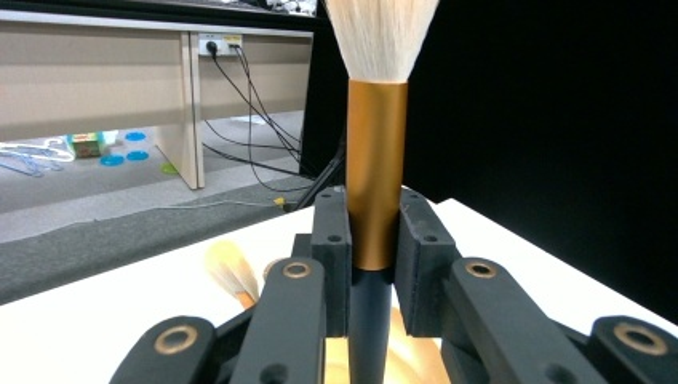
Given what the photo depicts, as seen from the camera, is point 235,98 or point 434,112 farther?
point 235,98

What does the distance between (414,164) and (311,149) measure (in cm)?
43.2

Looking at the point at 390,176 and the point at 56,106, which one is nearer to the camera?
the point at 390,176

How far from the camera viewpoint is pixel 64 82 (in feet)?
3.607

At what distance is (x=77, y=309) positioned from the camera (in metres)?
0.262

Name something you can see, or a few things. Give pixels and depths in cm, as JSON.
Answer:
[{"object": "white bristles", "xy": [381, 31], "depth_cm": 7.7}]

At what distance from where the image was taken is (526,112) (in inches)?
34.92

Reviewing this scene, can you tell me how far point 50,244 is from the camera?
3.830 feet

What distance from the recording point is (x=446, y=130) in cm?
106.3

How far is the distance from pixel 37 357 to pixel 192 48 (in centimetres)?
124.9

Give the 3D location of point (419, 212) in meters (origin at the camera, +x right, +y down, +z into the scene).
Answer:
(0.022, 0.005, 0.093)

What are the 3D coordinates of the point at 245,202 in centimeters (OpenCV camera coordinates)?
(-41.4, 4.9, 156.3)

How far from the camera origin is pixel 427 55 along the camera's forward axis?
1.056 m

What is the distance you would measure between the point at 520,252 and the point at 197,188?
1480 millimetres

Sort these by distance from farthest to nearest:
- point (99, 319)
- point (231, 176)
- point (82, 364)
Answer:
point (231, 176) > point (99, 319) > point (82, 364)

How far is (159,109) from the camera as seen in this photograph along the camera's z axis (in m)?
1.328

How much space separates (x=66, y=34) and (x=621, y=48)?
1477 millimetres

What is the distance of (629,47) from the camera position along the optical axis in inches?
28.51
